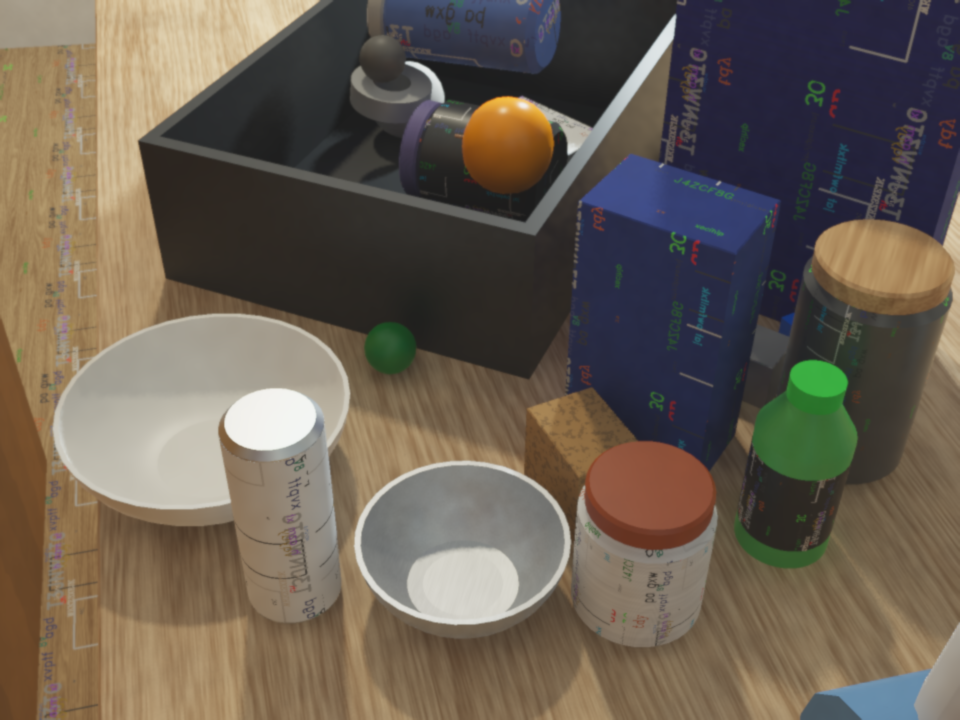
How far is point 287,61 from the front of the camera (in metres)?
0.978

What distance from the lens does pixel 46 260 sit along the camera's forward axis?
2427 millimetres

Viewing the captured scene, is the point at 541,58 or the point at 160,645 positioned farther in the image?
the point at 541,58

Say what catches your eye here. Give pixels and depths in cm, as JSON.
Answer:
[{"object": "can", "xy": [282, 503], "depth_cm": 59.8}, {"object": "jar", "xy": [874, 329], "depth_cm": 66.3}]

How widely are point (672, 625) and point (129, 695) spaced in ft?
0.953

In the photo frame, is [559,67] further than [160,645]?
Yes

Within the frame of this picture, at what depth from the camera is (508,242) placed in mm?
759

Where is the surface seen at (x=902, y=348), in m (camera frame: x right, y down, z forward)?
(0.238, -0.006, 0.671)

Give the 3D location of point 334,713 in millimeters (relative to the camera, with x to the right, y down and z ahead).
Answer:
(-76, 184, 619)

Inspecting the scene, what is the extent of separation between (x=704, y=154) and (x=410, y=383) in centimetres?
26.1

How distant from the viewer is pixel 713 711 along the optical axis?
621 mm

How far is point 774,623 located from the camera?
665mm

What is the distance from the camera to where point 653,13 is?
104.4 cm

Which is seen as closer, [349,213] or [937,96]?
[937,96]

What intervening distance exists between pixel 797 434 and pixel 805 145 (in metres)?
0.236

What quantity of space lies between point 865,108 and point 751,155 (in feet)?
0.290

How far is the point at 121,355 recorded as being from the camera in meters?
0.775

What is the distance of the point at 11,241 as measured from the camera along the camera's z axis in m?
2.479
